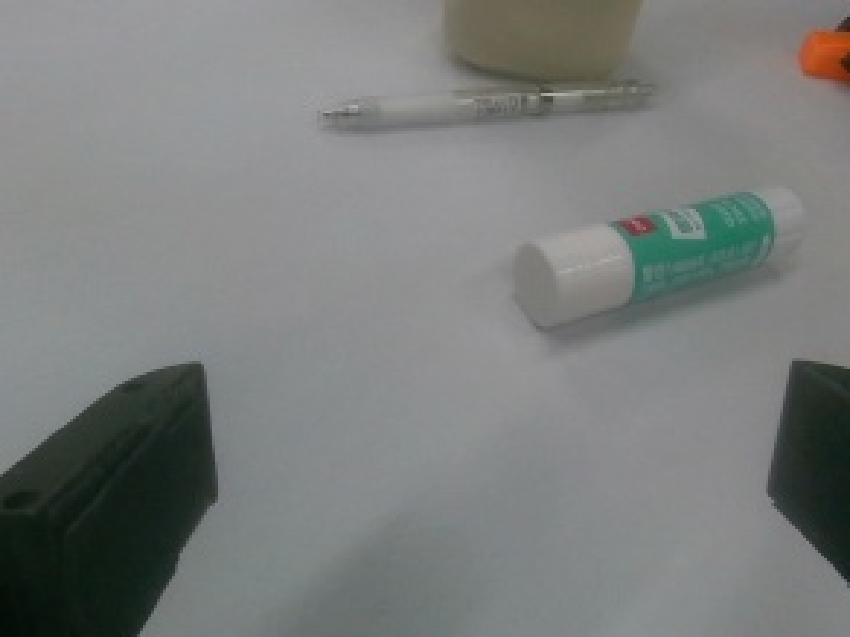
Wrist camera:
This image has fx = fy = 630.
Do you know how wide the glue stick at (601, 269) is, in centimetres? 2.5 centimetres wide.
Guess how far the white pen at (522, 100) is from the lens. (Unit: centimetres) Close to 25.9 centimetres.
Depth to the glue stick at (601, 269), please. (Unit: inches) Around 7.0 inches.
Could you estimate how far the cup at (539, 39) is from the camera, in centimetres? 26.2 centimetres, roughly.
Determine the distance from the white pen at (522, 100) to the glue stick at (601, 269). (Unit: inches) Just about 4.5 inches.
